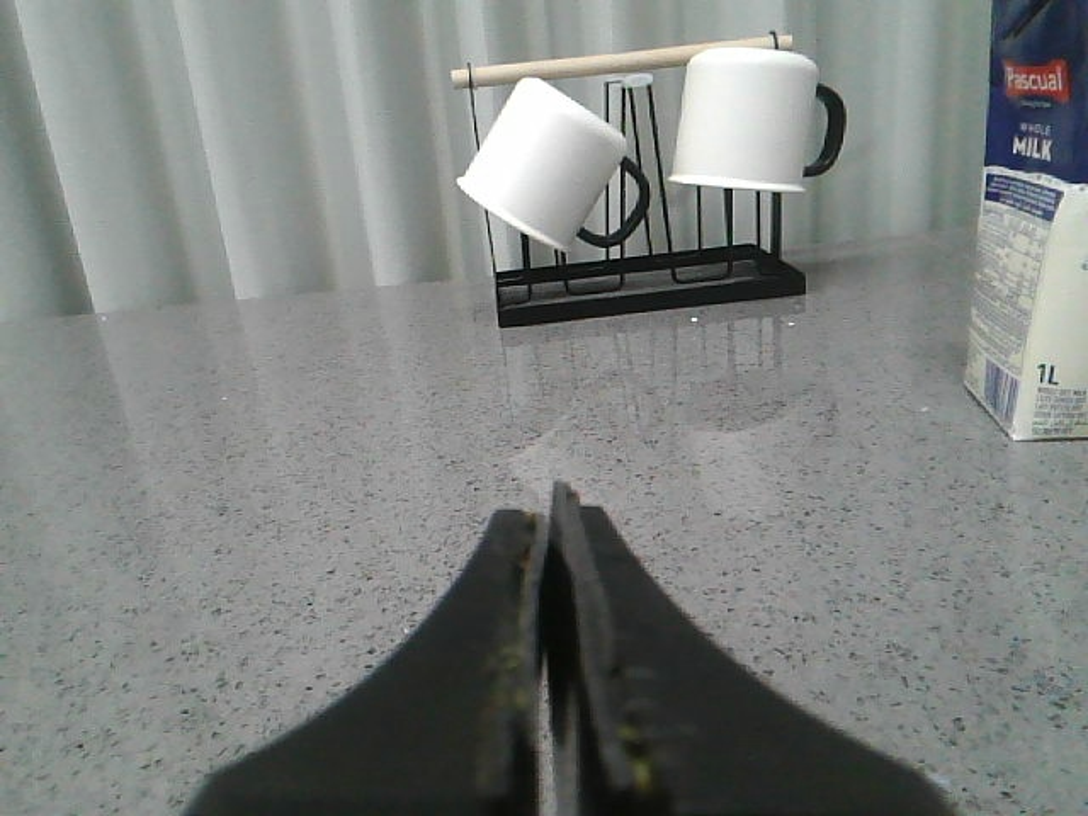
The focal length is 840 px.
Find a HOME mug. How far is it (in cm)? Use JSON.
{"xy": [546, 162], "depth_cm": 54.1}
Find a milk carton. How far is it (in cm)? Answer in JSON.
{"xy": [1029, 306], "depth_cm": 35.2}
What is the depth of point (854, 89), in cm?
74.1
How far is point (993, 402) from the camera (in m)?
0.388
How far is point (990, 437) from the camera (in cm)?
37.6
